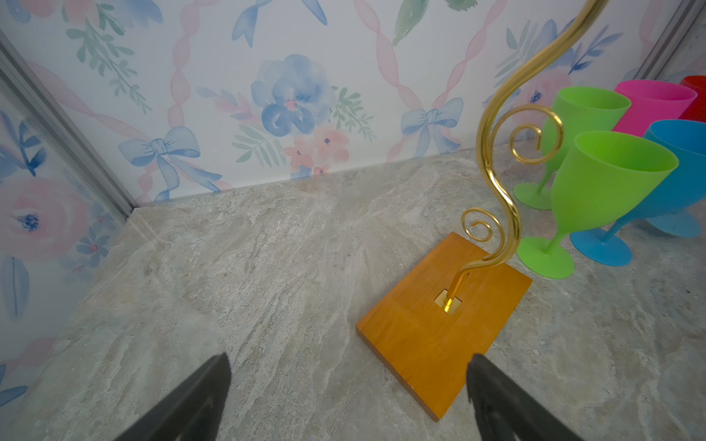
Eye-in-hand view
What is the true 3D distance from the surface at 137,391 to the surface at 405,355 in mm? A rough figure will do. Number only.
311

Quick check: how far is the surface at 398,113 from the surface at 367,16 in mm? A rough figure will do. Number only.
174

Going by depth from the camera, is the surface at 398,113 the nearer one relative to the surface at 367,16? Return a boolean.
false

